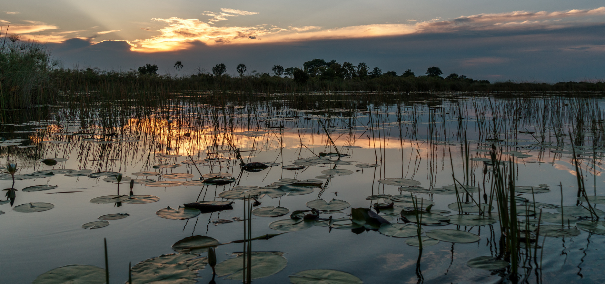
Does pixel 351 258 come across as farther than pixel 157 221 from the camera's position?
No

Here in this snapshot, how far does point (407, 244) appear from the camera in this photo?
1.63 meters

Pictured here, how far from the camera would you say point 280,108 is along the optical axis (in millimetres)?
10114

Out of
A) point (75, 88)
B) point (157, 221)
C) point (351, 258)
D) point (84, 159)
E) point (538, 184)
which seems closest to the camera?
point (351, 258)

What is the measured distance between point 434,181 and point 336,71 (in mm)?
35934

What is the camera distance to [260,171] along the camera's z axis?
121 inches

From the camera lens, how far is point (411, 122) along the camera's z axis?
688 cm

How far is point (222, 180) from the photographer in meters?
2.60

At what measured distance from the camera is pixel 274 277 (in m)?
1.35

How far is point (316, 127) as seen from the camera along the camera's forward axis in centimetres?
630

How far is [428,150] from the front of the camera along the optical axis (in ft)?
13.5

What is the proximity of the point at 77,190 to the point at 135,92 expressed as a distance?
7.28m

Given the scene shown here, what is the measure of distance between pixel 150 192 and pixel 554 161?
3.73 m

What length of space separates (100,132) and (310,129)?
317 cm

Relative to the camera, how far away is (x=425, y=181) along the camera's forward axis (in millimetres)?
2770

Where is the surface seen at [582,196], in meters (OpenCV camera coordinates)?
(1.85, 0.36, 2.29)

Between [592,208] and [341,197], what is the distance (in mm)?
1460

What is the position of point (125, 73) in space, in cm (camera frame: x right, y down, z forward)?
(-1303, -506, 2684)

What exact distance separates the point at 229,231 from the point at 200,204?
1.09 ft

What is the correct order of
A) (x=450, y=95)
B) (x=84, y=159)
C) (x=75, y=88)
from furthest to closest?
(x=450, y=95) → (x=75, y=88) → (x=84, y=159)

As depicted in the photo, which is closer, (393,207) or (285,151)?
(393,207)

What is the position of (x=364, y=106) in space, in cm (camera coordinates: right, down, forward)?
(197, -115, 1128)

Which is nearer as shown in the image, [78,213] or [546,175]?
[78,213]
